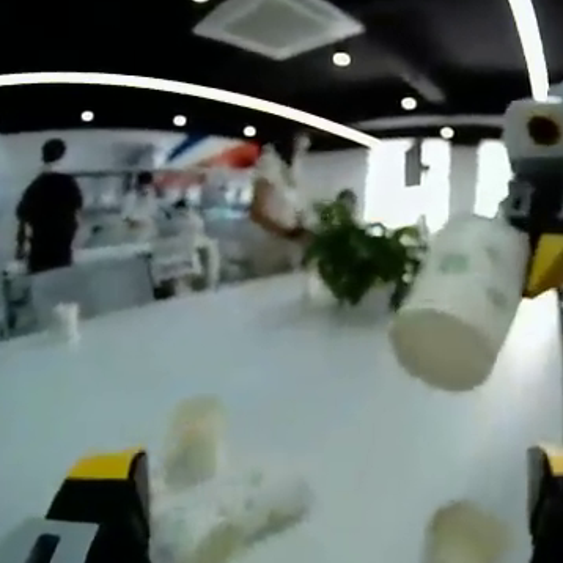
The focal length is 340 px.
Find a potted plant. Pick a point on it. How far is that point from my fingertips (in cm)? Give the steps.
Where the fingertips would meet: pixel (323, 440), depth ~ 12.4 cm
Potted plant: pixel (362, 258), depth ~ 82.5 cm
Forward = object depth - fingertip depth = 82.5 - 12.4 = 70.1 cm
Right of the fingertips ~ 8.3 cm
Down from the fingertips ~ -18.0 cm
Distance = sqrt(forward**2 + right**2 + down**2) = sqrt(70.1**2 + 8.3**2 + (-18.0)**2) = 72.8 cm
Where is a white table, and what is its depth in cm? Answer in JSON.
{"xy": [312, 381], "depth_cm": 60.1}
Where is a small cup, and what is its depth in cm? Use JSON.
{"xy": [68, 318], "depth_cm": 66.8}
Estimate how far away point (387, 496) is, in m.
0.34
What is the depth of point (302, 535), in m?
0.28
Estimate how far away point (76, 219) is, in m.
1.71
